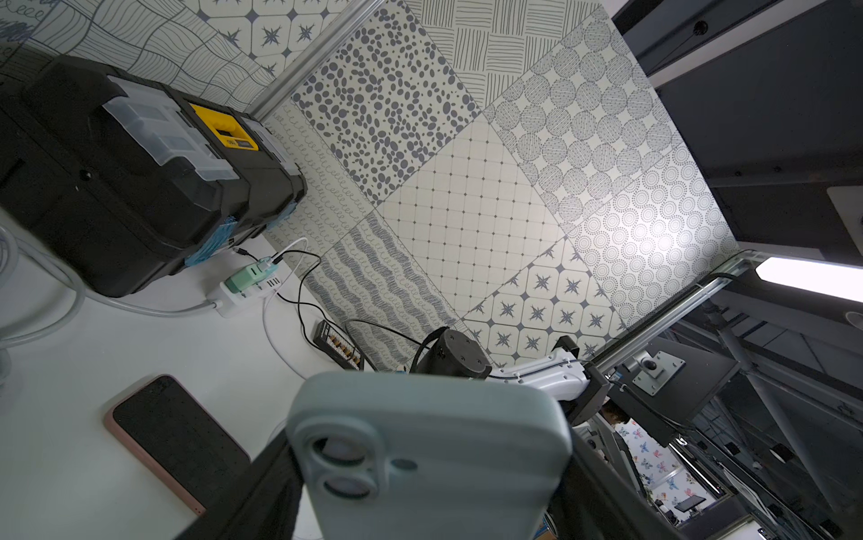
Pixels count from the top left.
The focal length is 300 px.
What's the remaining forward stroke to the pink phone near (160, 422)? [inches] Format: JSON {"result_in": 5.6}
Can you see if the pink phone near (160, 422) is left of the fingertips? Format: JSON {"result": true}
